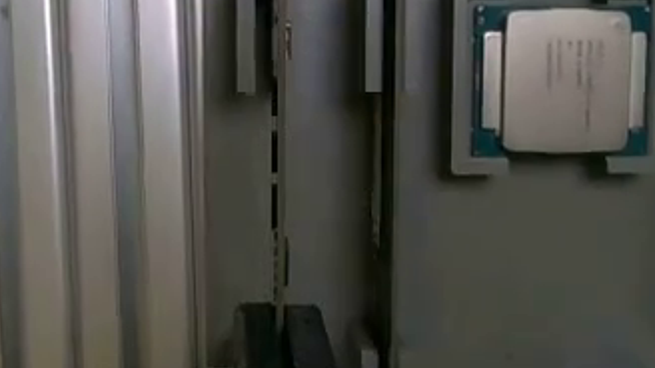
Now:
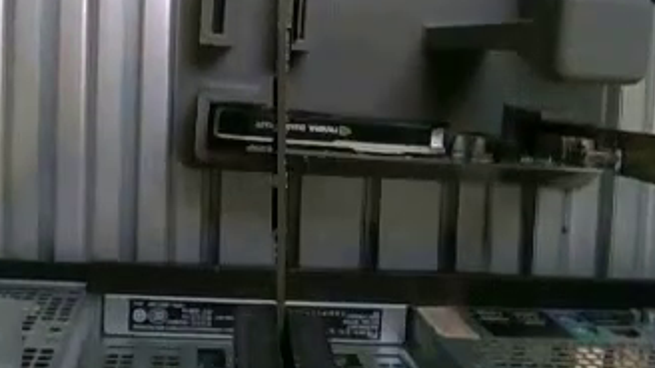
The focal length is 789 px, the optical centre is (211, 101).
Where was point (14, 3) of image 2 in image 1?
out of view
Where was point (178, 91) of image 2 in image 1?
out of view
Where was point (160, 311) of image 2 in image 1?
out of view
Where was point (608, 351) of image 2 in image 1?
out of view
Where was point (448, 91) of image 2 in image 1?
out of view
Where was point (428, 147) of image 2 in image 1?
out of view
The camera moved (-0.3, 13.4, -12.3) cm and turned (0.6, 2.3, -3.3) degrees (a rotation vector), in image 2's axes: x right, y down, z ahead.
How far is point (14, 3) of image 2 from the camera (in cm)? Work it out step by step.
In image 1: out of view, so can't triangulate
Depth ≈ 37.5 cm
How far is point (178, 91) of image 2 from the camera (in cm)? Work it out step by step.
In image 1: out of view, so can't triangulate
Depth ≈ 37.6 cm
